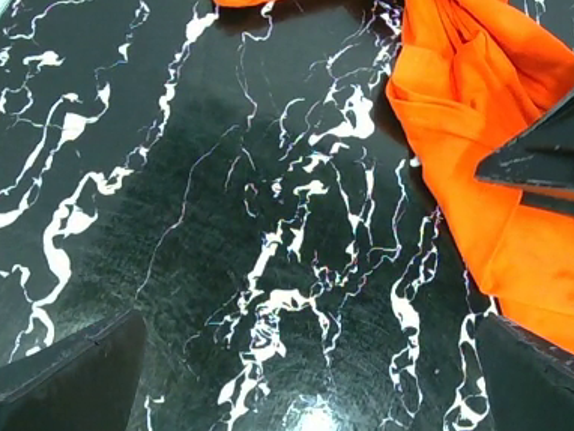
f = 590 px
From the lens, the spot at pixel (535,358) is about 11.0 cm away.
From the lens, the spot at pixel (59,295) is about 35.1 cm away.
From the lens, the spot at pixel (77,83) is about 38.8 cm away.
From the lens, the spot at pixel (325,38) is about 42.7 cm away.
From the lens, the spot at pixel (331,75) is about 42.0 cm away.
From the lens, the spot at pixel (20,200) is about 36.2 cm away.
